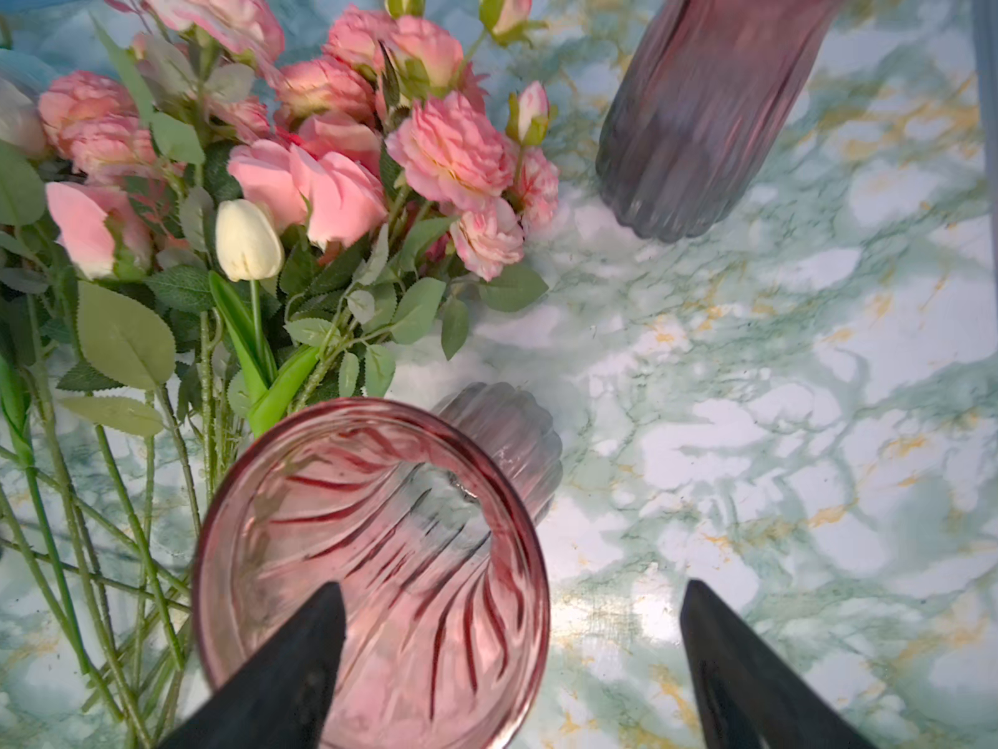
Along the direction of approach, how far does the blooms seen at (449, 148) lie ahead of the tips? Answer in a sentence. Projected onto the approach axis, the distance from the fingertips to the blooms seen at (449, 148) comes to 19.0 centimetres.
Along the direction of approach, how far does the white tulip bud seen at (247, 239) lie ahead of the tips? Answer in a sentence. Projected onto the approach axis, the distance from the fingertips to the white tulip bud seen at (247, 239) comes to 18.5 centimetres.
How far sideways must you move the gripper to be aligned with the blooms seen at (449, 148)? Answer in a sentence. Measured sideways from the fingers, the position of the blooms seen at (449, 148) is 3.1 centimetres left.
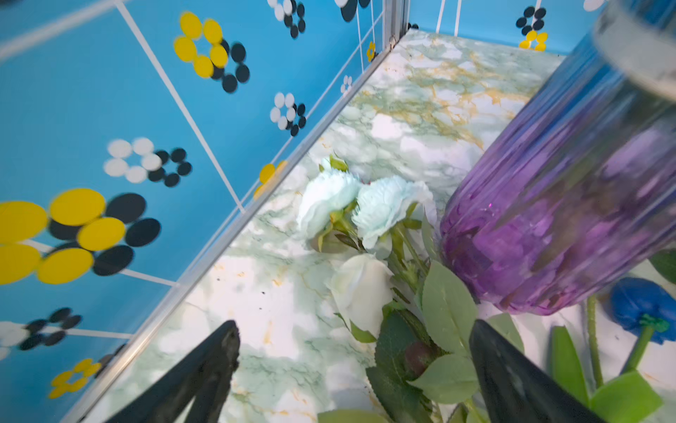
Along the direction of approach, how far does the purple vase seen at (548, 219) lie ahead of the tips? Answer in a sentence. Projected onto the approach axis, the distance from the fingertips to the purple vase seen at (548, 219) comes to 4.0 centimetres.
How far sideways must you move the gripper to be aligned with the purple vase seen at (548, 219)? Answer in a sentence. Measured sideways from the fingers, the position of the purple vase seen at (548, 219) is 10.1 centimetres right.
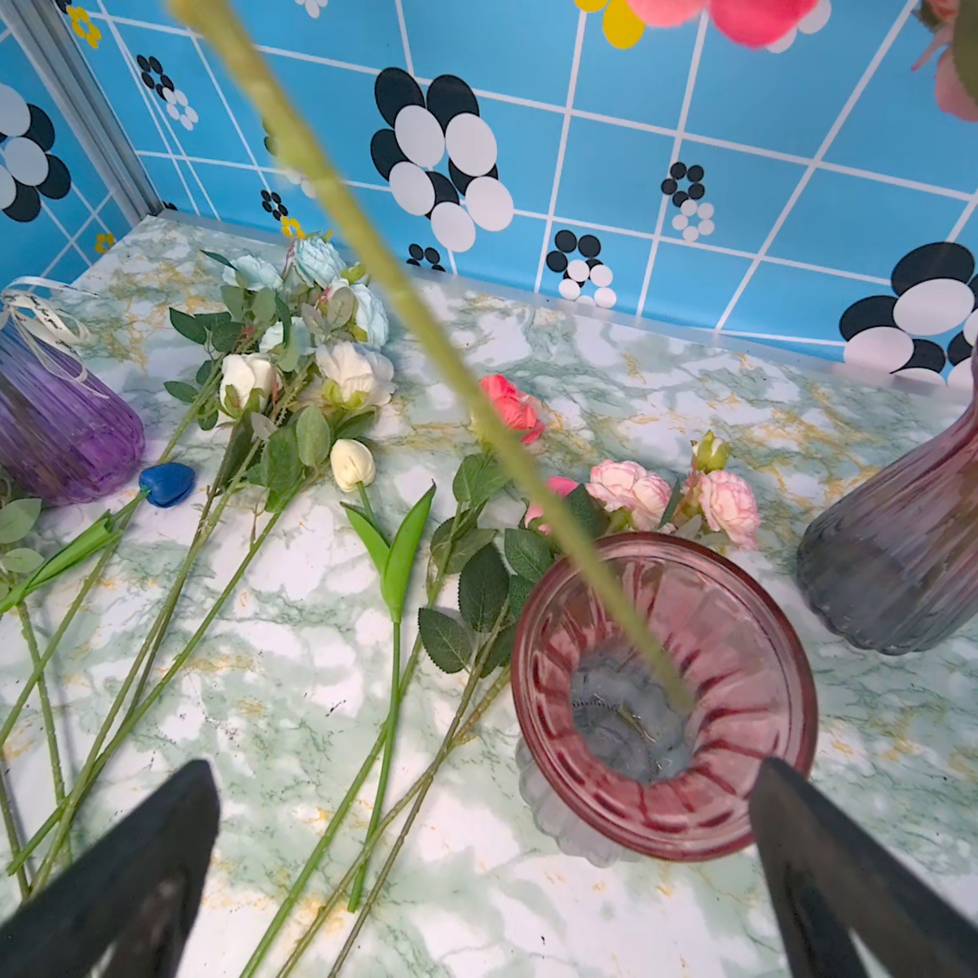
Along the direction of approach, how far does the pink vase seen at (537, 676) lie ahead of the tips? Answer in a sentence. Projected onto the approach axis, the distance from the fingertips to the pink vase comes to 8.0 centimetres.
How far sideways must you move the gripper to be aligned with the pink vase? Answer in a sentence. Measured sideways from the fingers, the position of the pink vase is 2.3 centimetres right.
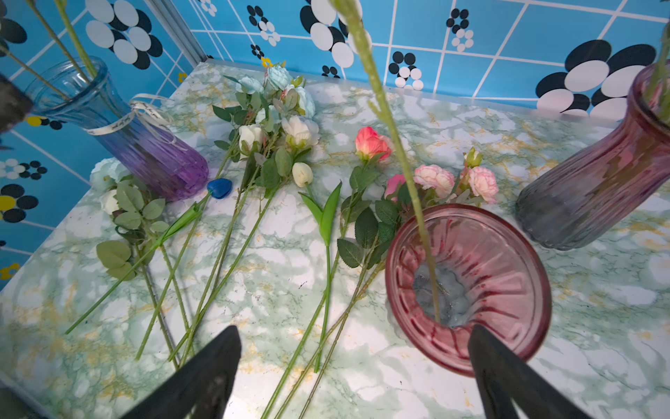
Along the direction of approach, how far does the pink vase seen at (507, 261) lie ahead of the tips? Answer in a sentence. Projected onto the approach axis, the distance from the fingertips to the pink vase seen at (507, 261) comes to 6.6 centimetres.
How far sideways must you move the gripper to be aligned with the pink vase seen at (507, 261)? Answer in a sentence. Measured sideways from the fingers, the position of the pink vase seen at (507, 261) is 10.8 centimetres right.
